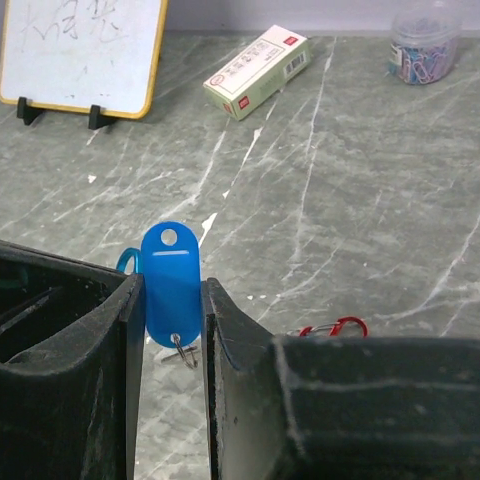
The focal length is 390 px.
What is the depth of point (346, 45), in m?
0.454
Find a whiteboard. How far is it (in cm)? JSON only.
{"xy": [75, 55], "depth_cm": 52.3}
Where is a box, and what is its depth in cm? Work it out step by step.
Position in the image: (277, 55)
Endpoints: (217, 105), (301, 36)
Span in pixels = sqrt((301 - 217)**2 + (105 - 36)**2) = 109 px
Physical span ~ 11.7 cm
Distance = focal length * physical span / span in pixels = 390 * 11.7 / 109 = 41.9 cm
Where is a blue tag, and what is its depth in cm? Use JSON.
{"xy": [170, 265], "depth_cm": 14.8}
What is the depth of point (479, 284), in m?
0.284
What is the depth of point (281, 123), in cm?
42.8
